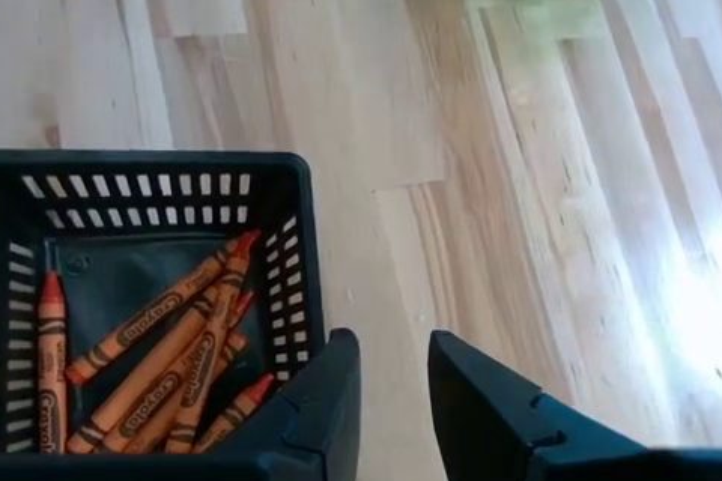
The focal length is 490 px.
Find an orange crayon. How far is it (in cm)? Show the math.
Location: (113, 344)
Edges: (70, 379), (226, 258)
Apparent size = sqrt((226 - 70)**2 + (379 - 258)**2) = 197 px
Physical size ~ 7.2 cm
Depth = focal length * physical size / apparent size = 490 * 7.2 / 197 = 17.9 cm
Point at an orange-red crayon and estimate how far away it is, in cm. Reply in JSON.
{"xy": [187, 373], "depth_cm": 19.0}
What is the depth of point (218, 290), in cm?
19.8
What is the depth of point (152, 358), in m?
0.188
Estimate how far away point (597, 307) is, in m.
0.260
